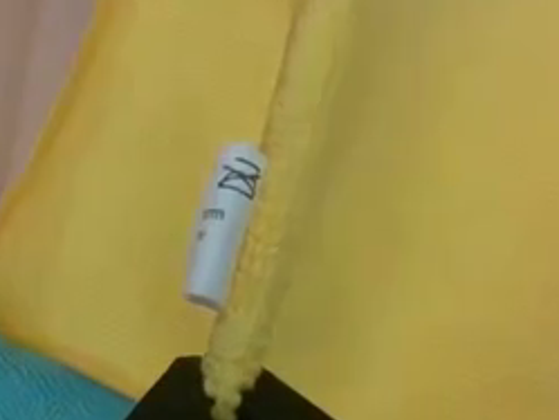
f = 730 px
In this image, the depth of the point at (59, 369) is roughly 0.181 m.
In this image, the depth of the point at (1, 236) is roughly 0.195 m.
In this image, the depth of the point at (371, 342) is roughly 0.179 m.
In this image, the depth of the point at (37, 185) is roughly 0.198 m.
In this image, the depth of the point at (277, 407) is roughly 0.085 m.
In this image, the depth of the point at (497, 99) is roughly 0.195 m.
